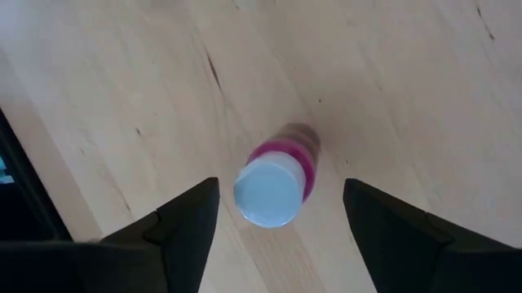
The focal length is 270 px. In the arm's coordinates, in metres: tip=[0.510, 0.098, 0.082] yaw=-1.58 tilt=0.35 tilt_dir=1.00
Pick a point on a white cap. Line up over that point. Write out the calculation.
White cap: pixel (267, 191)
Spot straight below the gripper: (285, 190)
Error right in the image ~ -0.005 m
Error up in the image ~ 0.003 m
Image right, in the arm's axes = (cos(yaw), sin(yaw)) = (cos(-1.58), sin(-1.58)) = (-0.009, -1.000)
Image up, in the arm's axes = (-sin(yaw), cos(yaw)) = (1.000, -0.009)
Move = error right * image right + error up * image up = -0.005 * (-0.009, -1.000) + 0.003 * (1.000, -0.009) = (0.003, 0.005) m
Target = tip + move = (0.510, 0.098) + (0.003, 0.005) = (0.513, 0.103) m
Length of the move = sqrt(0.003**2 + 0.005**2) = 0.006 m
Lined up to begin with (within 0.02 m)? 0.006 < 0.02, so yes
